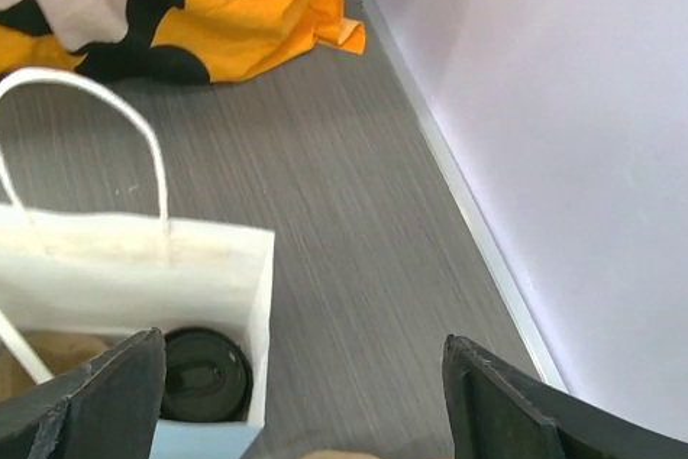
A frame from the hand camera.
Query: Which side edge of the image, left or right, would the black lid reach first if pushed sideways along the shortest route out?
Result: left
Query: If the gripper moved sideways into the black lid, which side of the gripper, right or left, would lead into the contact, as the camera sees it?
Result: left
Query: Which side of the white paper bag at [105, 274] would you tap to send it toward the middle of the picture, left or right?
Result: left
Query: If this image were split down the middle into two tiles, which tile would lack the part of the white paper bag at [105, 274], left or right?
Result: right
